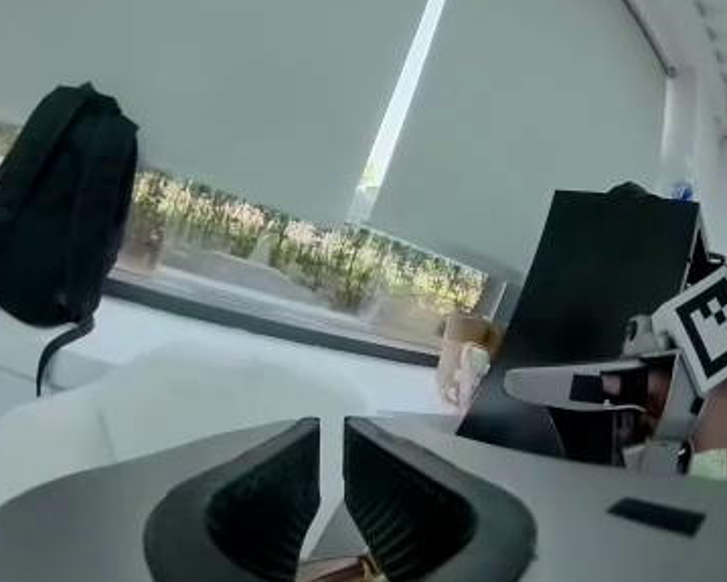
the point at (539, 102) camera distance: 35 in.
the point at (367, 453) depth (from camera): 4 in.
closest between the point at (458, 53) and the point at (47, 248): The point at (47, 248).
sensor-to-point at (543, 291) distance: 27 in.
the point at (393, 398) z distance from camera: 32 in.
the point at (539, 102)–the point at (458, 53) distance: 15 in.
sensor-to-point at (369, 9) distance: 24 in.
